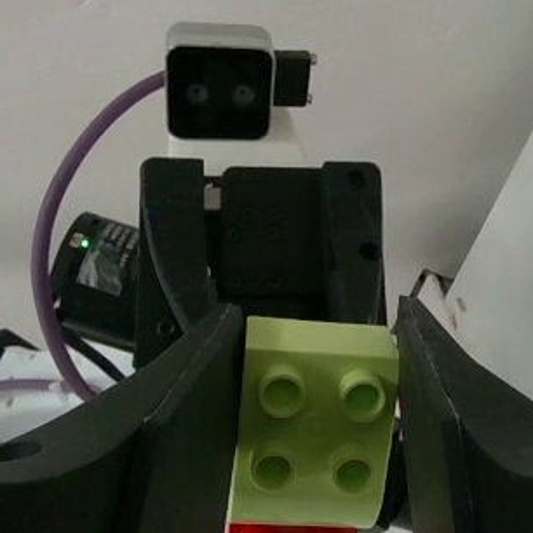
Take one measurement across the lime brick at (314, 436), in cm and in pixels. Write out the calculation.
Real span ≈ 4.2 cm
Opposite edges: (307, 524), (325, 323)
Span in the image = √((325 − 307)² + (524 − 323)²) = 202 px
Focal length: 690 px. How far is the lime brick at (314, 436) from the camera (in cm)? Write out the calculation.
Depth = focal length × real span / span in the image = 690 × 4.2 / 202 = 14.3 cm
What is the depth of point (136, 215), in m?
0.74
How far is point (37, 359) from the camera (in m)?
0.47
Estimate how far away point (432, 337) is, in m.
0.12
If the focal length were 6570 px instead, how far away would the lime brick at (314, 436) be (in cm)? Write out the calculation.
Depth = focal length × real span / span in the image = 6570 × 4.2 / 202 = 136.6 cm
